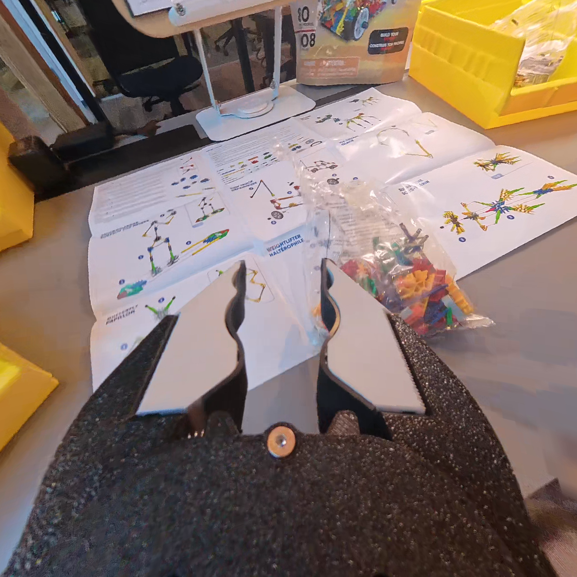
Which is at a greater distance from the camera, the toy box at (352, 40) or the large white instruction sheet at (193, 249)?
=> The toy box
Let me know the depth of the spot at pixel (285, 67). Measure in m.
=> About 2.258 meters
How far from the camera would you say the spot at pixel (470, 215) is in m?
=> About 0.275 meters
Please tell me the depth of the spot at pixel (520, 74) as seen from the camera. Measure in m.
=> About 0.398 meters
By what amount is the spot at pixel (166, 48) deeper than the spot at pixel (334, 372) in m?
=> About 1.662 meters
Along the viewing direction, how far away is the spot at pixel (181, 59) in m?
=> About 1.691 meters
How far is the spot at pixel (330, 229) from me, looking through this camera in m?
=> About 0.219 meters
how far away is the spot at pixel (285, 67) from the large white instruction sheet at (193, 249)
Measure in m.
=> About 2.814 meters
